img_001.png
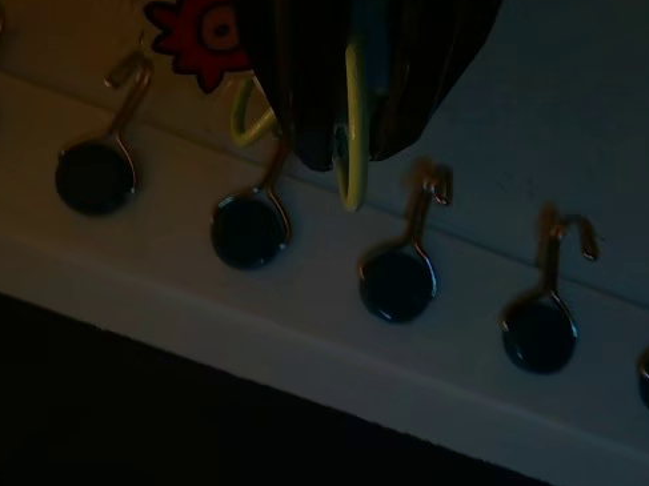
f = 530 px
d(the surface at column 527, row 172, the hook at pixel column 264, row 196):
7.1 centimetres
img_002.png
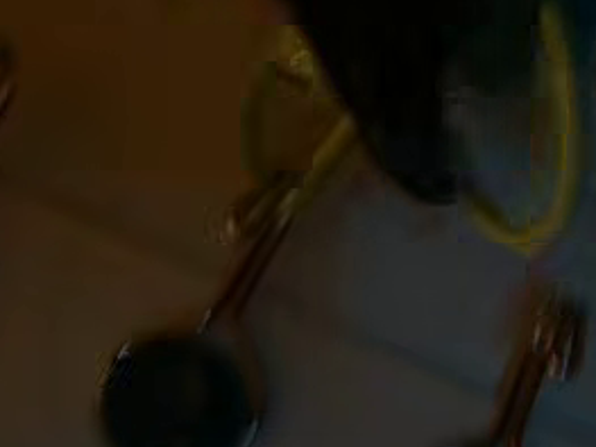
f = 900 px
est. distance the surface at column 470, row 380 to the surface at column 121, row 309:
4.9 centimetres
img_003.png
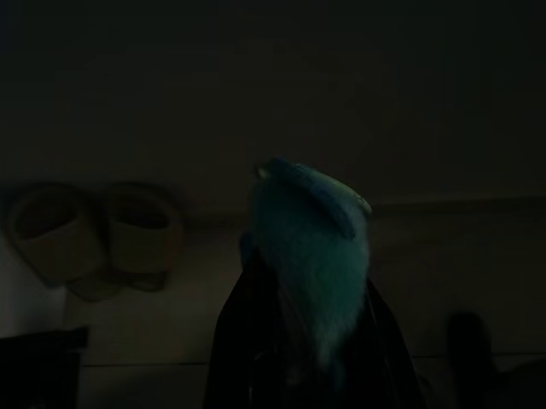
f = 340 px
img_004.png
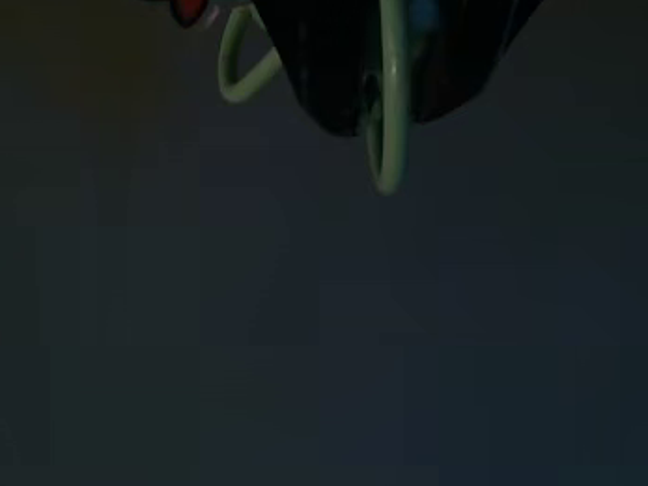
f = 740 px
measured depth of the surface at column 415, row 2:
7.2 centimetres
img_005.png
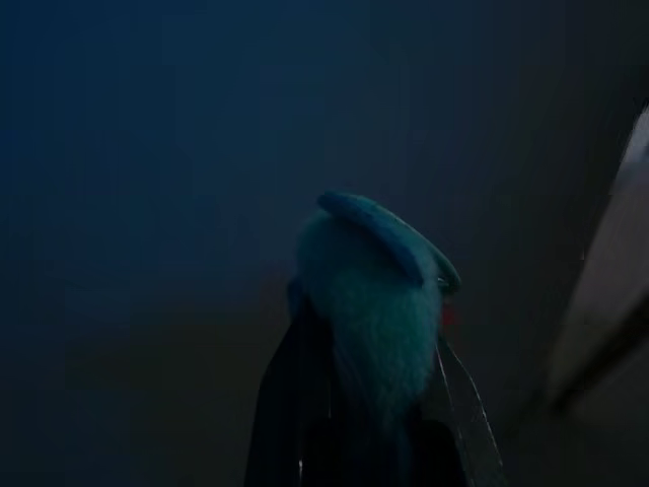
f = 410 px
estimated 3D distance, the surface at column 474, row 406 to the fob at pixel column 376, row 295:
2.5 centimetres
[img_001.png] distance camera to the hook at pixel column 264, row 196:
13.2 centimetres
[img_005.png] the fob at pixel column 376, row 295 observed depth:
7.4 centimetres
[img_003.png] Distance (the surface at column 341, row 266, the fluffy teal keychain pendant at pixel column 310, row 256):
0.6 centimetres
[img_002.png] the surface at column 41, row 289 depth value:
12.9 centimetres
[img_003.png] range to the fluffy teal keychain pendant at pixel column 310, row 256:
6.5 centimetres
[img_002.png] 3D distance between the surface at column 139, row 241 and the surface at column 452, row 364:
4.6 centimetres
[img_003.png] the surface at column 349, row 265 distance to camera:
6.5 centimetres
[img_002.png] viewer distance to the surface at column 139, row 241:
12.8 centimetres
